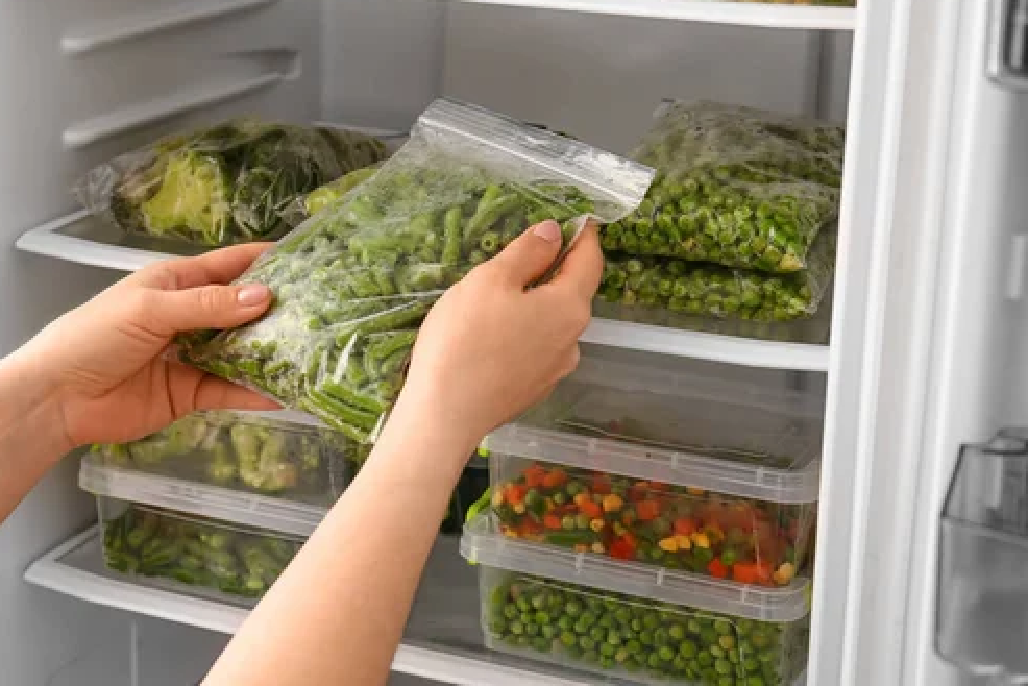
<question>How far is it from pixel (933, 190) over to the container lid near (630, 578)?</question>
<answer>1 foot</answer>
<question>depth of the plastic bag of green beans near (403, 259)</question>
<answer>4 feet</answer>
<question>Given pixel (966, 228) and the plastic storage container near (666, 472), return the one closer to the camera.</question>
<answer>Pixel (966, 228)</answer>
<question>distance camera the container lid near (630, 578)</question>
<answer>4 feet</answer>
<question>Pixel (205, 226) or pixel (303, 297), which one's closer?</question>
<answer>Pixel (303, 297)</answer>
